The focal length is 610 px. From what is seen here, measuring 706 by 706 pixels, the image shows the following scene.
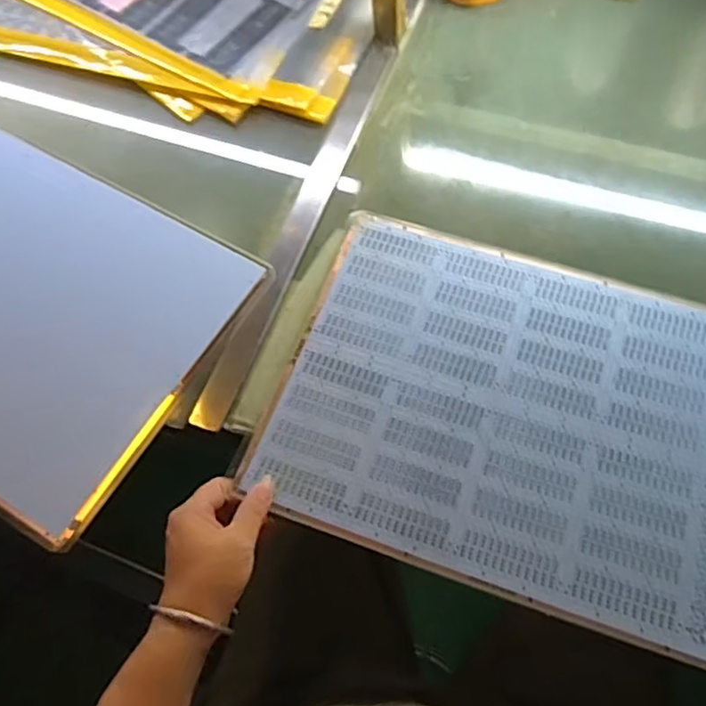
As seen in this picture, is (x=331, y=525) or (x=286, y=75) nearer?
(x=331, y=525)

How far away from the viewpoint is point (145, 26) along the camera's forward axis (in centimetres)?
71.6

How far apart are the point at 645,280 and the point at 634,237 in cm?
5.0

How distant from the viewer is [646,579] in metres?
0.461

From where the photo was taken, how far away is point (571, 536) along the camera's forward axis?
0.480m

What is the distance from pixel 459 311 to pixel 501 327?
0.136 ft

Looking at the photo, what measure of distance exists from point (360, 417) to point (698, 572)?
0.293 meters

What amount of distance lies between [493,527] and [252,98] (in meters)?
0.506

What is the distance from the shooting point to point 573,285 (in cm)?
57.0

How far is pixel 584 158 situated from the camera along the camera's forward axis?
2.068 feet

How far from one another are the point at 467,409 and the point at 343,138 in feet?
1.086

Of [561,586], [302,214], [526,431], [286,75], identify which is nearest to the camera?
[561,586]

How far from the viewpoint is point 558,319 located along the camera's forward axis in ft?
1.829

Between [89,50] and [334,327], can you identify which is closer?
[334,327]

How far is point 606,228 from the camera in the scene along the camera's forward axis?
0.612 metres

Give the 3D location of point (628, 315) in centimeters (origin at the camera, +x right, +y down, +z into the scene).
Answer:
(25.9, -3.5, 55.6)

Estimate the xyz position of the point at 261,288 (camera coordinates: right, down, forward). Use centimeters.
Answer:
(-8.7, -6.2, 59.2)

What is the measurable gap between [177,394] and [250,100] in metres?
0.336

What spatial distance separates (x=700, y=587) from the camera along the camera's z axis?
0.455 m

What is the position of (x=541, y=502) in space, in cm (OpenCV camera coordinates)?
(15.5, 12.2, 49.4)

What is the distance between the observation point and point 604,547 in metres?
0.475

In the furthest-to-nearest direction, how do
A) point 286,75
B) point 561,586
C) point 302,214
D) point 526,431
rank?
point 286,75 > point 302,214 > point 526,431 > point 561,586

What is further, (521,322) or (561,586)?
(521,322)
